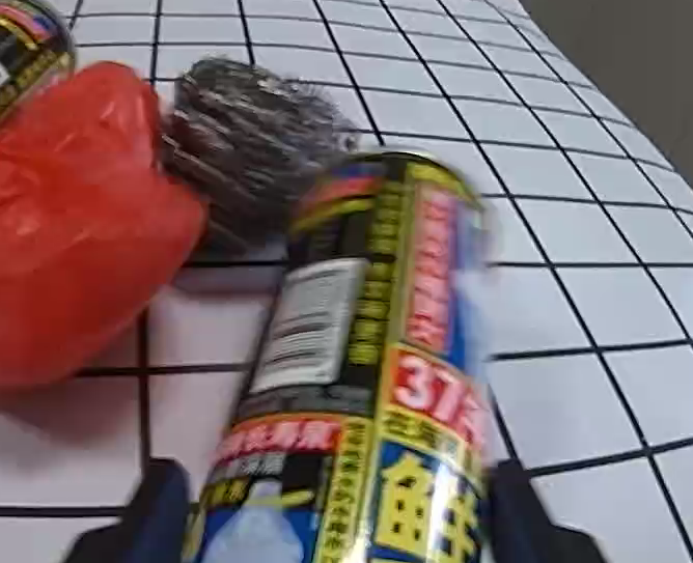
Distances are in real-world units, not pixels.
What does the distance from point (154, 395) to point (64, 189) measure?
0.06 metres

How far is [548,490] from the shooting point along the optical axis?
153 mm

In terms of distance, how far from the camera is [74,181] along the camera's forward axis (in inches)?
4.86

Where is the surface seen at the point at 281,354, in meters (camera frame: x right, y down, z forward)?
(-0.012, 0.013, 0.117)

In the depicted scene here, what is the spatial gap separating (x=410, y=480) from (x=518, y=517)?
0.063ft

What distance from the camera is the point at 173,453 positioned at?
5.54 inches

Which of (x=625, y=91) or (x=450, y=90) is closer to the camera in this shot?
(x=450, y=90)

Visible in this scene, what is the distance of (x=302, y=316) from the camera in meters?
0.12

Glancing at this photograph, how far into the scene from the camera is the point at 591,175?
0.900 feet

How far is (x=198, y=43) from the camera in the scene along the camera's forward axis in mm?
290

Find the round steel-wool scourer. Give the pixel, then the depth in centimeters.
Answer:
(246, 144), 15.9 centimeters

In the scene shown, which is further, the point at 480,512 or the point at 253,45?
the point at 253,45

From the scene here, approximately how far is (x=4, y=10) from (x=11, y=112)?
46 millimetres

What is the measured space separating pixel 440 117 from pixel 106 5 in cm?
19.3

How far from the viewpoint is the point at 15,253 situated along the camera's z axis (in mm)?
113

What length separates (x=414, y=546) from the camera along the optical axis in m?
0.09

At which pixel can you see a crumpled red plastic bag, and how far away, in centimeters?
(49, 248), 11.4 centimeters

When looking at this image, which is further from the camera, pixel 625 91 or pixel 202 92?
pixel 625 91

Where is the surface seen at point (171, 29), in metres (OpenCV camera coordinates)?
(-0.088, -0.130, 0.299)
